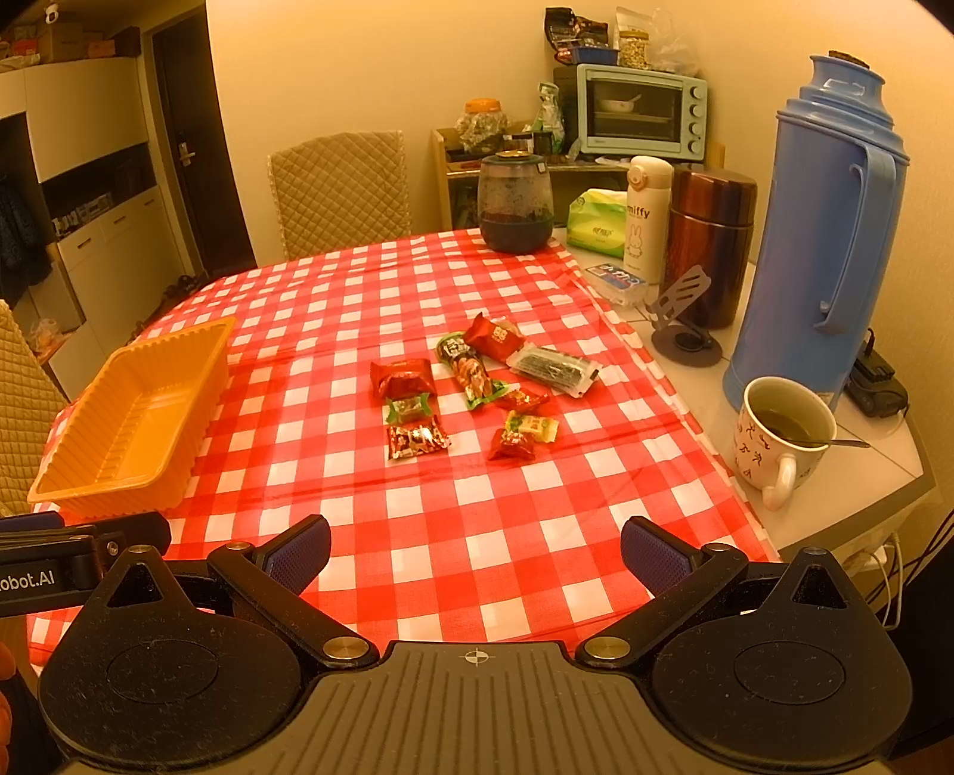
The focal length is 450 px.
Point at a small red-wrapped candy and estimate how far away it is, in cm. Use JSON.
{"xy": [409, 378], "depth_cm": 43.0}
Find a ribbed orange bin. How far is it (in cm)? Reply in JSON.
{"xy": [124, 456], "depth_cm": 40.5}
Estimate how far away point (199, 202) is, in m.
2.629
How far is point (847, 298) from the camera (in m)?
0.240
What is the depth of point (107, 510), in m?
0.321
